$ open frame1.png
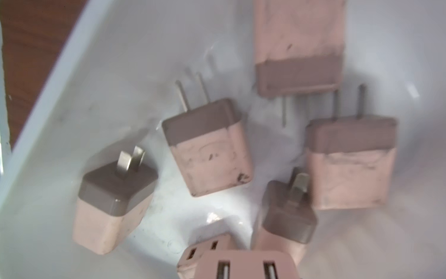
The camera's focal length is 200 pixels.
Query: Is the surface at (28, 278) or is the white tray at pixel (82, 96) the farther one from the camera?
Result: the surface at (28, 278)
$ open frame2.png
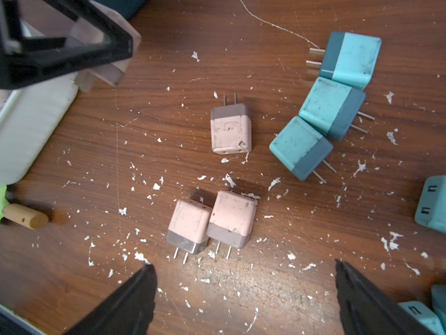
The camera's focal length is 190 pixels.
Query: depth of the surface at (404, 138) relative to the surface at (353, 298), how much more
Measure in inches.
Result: about 3.6 inches
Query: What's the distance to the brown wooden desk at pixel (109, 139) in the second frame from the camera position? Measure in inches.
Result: about 11.4 inches
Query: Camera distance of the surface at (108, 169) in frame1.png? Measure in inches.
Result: about 4.9 inches
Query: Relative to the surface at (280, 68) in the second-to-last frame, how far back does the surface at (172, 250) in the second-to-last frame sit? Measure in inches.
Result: about 2.5 inches
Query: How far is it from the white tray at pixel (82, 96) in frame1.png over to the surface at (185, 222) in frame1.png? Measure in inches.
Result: about 4.2 inches
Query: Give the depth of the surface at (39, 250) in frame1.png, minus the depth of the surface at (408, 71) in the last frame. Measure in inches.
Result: -2.1 inches
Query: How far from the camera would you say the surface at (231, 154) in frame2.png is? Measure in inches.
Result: about 8.7 inches
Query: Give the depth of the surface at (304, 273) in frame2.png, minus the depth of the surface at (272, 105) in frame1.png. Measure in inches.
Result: 2.3 inches
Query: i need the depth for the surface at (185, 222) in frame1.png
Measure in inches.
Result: about 6.0 inches
